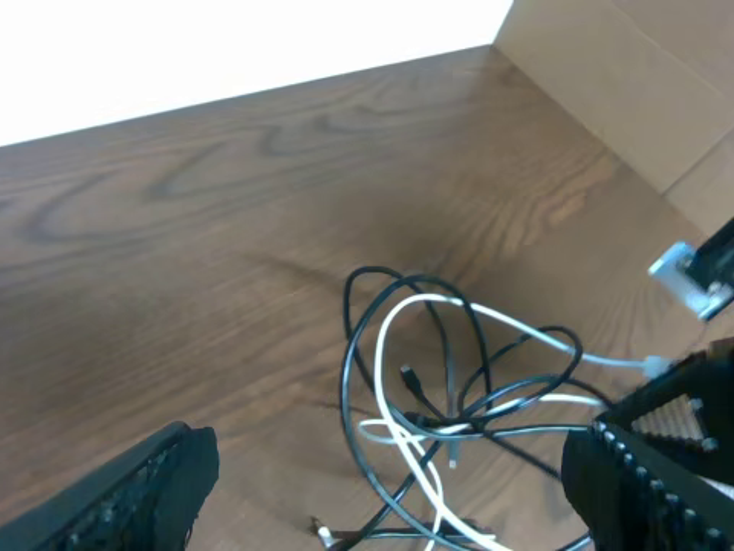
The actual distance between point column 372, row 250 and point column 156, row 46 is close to 0.29m.
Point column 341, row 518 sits 0.37m from the camera.
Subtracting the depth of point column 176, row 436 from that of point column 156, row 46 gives 0.40m.
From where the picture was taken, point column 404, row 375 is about 0.46m away.
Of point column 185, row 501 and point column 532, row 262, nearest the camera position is point column 185, row 501.
